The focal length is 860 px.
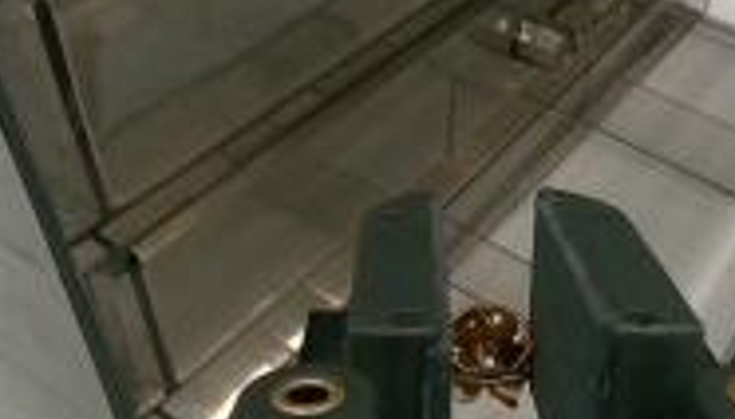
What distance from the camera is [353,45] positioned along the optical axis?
0.430 feet

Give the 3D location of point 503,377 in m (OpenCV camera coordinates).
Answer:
(0.017, 0.021, 0.103)

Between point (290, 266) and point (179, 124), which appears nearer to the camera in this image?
point (179, 124)

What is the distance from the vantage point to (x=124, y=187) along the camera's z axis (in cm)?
10.4

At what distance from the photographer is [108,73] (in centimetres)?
9.6

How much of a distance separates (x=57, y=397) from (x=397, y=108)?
0.233 feet

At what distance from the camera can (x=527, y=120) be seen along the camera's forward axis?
0.20 m

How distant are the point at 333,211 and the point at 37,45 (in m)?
0.07

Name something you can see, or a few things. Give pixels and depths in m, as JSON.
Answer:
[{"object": "small gold trinket", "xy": [488, 349], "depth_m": 0.103}]

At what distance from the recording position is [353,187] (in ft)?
0.48

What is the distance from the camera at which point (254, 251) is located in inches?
5.14

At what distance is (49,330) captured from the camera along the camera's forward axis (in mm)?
115

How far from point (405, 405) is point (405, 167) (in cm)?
8.5

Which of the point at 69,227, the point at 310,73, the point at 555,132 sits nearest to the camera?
the point at 69,227

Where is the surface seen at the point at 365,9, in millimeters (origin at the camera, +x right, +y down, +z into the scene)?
(0, -29, 130)

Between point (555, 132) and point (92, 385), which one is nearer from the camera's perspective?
point (92, 385)

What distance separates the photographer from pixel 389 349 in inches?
3.09

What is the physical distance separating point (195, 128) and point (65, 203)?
0.066 ft
